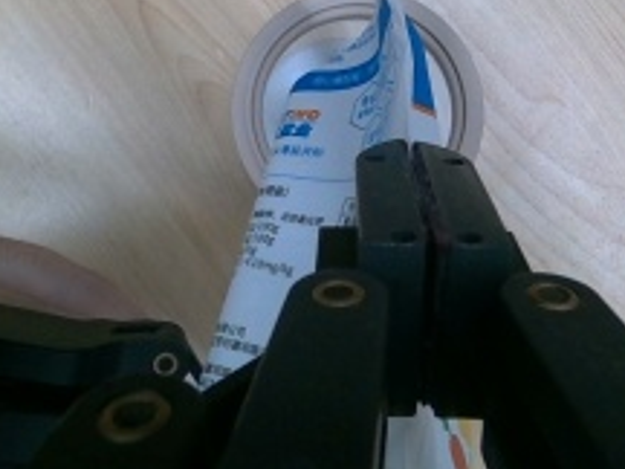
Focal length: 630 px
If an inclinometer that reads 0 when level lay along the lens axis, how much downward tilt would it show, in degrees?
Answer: 87 deg
